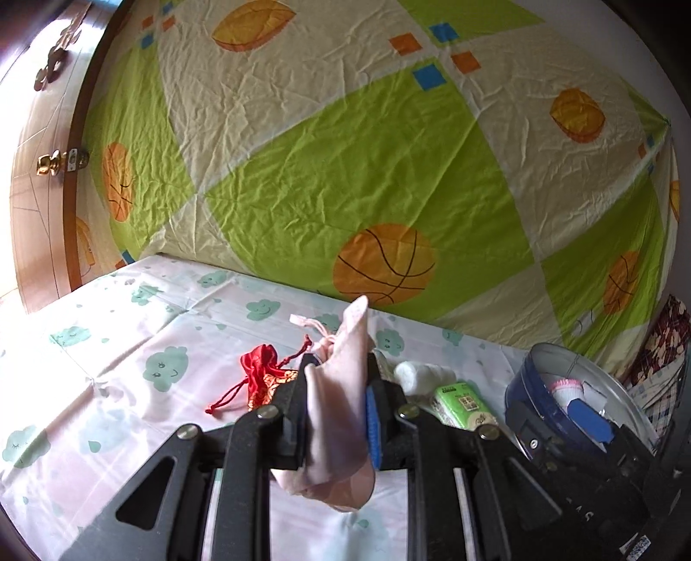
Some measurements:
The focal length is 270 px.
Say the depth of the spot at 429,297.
40.8 centimeters
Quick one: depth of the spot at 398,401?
8.8 centimeters
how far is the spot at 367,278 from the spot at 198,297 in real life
25.5 centimeters
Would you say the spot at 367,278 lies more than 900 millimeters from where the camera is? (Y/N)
N
